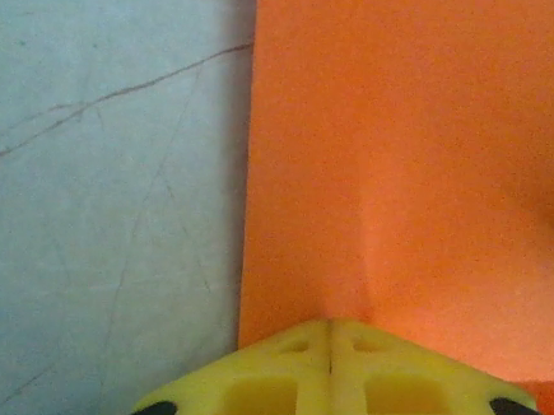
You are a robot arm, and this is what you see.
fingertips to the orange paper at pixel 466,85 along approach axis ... 2.2 cm
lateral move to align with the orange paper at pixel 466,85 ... right: 2.6 cm
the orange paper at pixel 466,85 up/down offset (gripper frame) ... up: 4.4 cm
